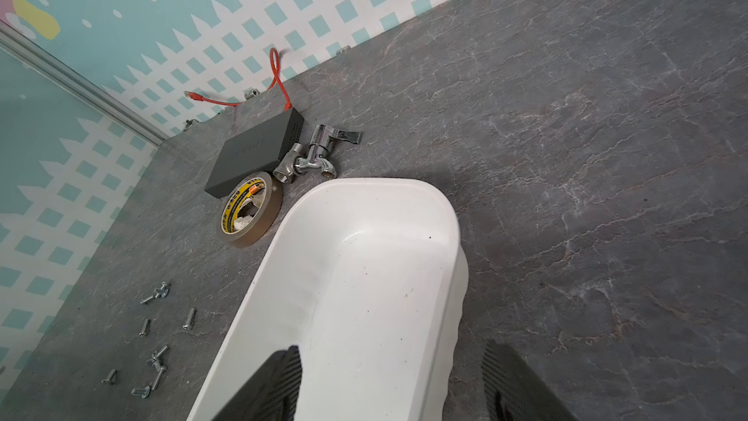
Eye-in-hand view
1. How far is the tape roll @ (x=253, y=204) from the end of the gripper fingers? Reply in plain English.
Straight-line range from the fingertips to the tape roll @ (x=253, y=204): 14.1 inches.
